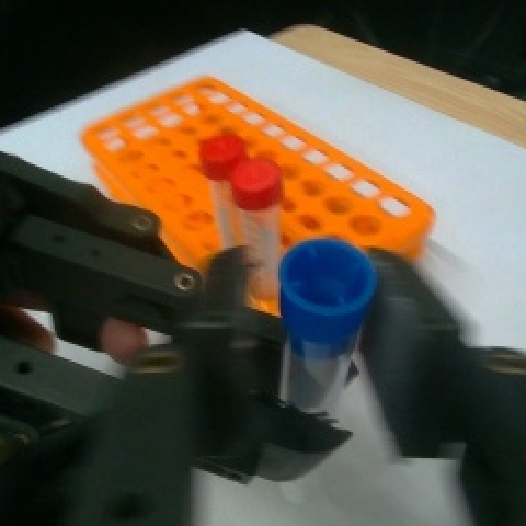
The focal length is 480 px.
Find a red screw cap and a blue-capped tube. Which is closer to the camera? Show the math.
Red screw cap: at (257, 174), depth ≈ 18.1 cm
Blue-capped tube: at (327, 277), depth ≈ 7.4 cm
Compare the depths: 7.4 < 18.1
Closer: blue-capped tube
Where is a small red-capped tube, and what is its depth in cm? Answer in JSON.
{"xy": [224, 147], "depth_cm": 19.6}
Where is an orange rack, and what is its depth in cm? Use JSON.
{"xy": [345, 202], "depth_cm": 27.7}
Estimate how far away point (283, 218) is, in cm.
27.1
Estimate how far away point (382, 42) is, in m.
1.503
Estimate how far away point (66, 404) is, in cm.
9.4
